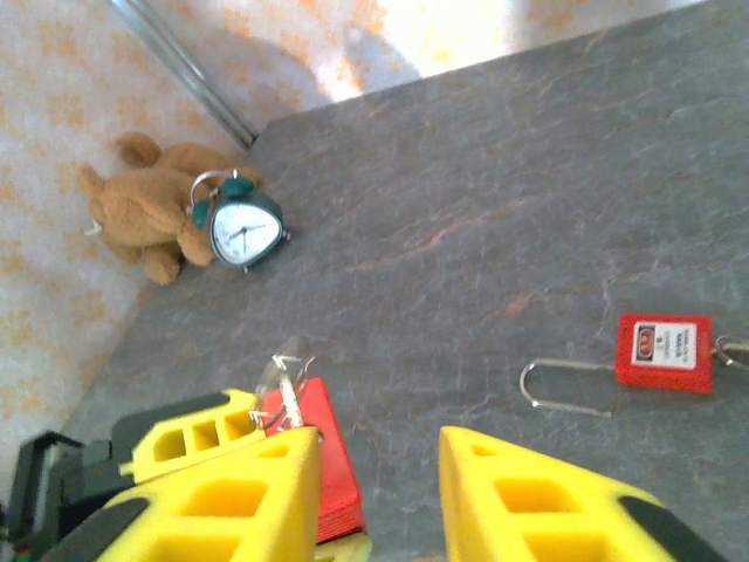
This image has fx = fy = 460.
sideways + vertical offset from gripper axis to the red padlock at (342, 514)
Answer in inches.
Left: 0.4 inches, down: 1.4 inches.
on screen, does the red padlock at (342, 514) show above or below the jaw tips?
Below.
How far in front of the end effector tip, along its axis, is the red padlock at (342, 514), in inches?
Roughly 0.4 inches.
